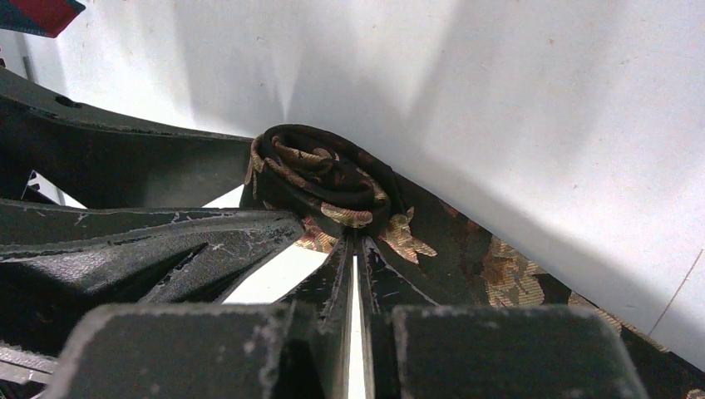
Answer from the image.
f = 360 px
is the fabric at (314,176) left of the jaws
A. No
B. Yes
B

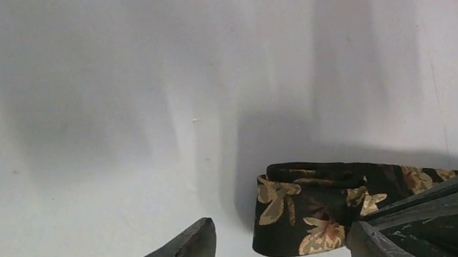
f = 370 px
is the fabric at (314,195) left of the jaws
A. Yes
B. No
B

